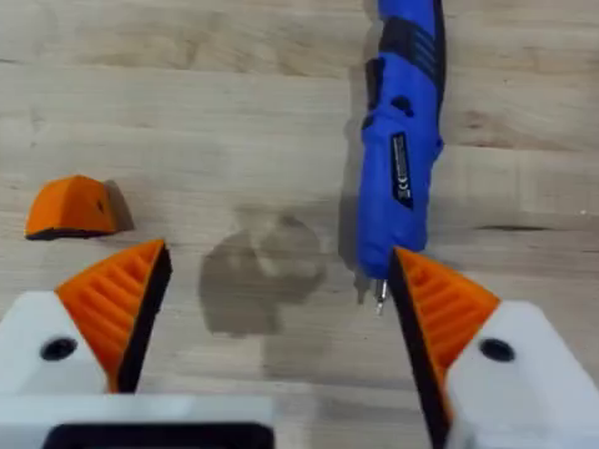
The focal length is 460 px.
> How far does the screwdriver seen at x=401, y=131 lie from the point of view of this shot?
approximately 304 mm
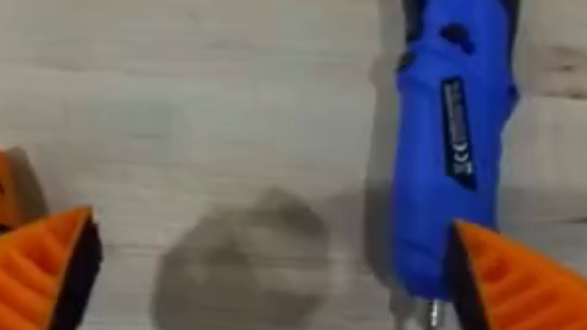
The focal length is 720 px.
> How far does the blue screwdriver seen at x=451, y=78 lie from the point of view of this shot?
approximately 322 mm
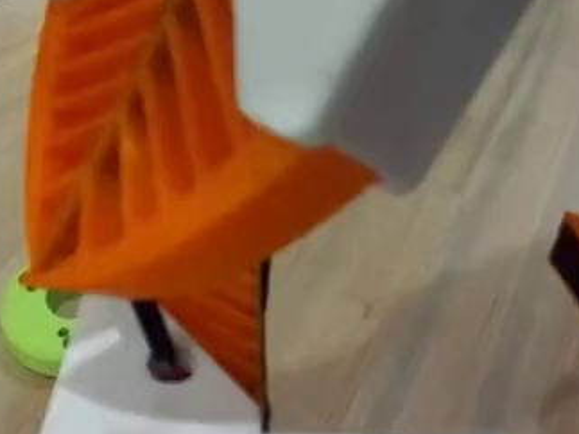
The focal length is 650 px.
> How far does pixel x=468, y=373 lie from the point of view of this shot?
approximately 361 mm
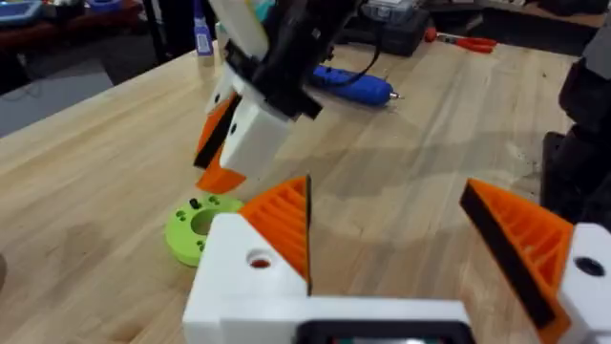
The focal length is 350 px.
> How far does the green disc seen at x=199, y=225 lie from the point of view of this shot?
approximately 380 mm
